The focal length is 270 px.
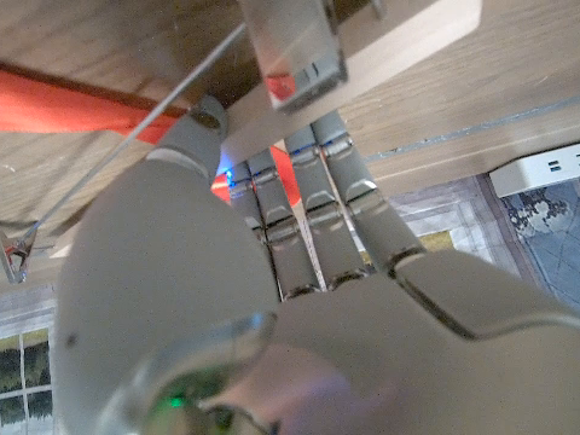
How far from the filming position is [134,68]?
0.101 m

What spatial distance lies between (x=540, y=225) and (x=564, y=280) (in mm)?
87

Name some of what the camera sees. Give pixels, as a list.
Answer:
- wire hook [151, 117]
- wooden bar [387, 54]
- ribbon [0, 103]

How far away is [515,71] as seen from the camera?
0.201 metres

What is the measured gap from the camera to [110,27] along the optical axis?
0.083 m

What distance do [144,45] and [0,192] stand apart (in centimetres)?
15.8

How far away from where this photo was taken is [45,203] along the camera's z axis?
0.186 m

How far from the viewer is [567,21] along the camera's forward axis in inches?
6.45

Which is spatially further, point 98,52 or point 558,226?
point 558,226

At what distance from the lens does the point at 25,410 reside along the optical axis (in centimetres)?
53.5

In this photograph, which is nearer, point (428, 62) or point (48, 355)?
point (428, 62)

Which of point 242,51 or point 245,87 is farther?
point 245,87

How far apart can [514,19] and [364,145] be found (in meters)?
0.115

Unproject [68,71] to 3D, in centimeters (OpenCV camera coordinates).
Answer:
(-8.5, -5.2, 9.2)

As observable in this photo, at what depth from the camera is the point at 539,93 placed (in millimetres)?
249

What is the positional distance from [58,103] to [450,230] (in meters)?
0.587

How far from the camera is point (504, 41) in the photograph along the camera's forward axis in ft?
0.540

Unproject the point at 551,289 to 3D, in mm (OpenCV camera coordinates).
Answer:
(418, 109, 512)
